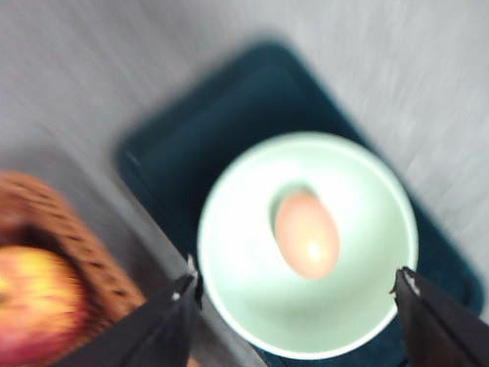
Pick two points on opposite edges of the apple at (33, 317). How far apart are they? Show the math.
Actual span ≈ 6.6 cm
Edge pixels: (33, 248), (33, 361)
Span in pixels = 361 - 248 = 113 px
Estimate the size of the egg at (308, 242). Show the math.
Actual span ≈ 6.2 cm
Edge pixels: (294, 193), (319, 277)
Span in pixels = sqrt((319 - 294)^2 + (277 - 193)^2) = 88 px
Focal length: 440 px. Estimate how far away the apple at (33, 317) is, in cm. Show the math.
Depth = focal length * actual span / span in pixels = 440 * 6.6 / 113 = 25.7 cm
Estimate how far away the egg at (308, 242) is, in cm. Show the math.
Depth = focal length * actual span / span in pixels = 440 * 6.2 / 88 = 31.0 cm
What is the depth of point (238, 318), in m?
0.28
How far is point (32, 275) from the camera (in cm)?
24.7
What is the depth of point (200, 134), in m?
0.34
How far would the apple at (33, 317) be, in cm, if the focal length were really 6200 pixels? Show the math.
Depth = focal length * actual span / span in pixels = 6200 * 6.6 / 113 = 362.1 cm
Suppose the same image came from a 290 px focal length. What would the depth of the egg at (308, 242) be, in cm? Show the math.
Depth = focal length * actual span / span in pixels = 290 * 6.2 / 88 = 20.4 cm
